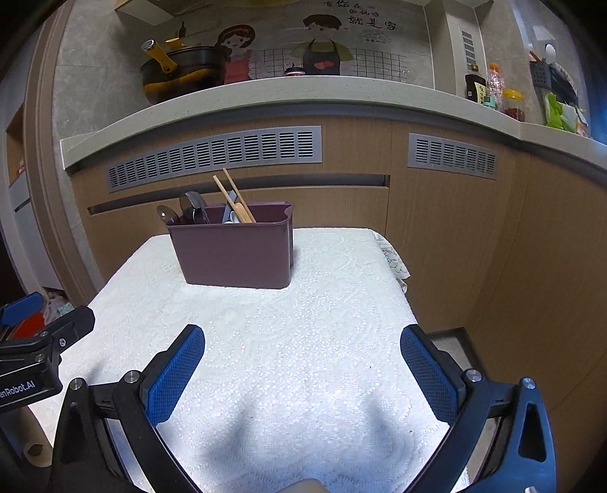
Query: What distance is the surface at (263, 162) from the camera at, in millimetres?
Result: It's 452 millimeters away.
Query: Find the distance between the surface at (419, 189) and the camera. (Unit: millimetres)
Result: Estimated at 468 millimeters.
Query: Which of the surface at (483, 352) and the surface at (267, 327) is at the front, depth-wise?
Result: the surface at (267, 327)
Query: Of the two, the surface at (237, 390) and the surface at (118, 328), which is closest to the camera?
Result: It looks like the surface at (237, 390) is nearer.
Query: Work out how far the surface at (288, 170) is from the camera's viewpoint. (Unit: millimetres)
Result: It's about 461 millimeters away.
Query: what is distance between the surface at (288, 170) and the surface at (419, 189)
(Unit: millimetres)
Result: Close to 295 millimeters.
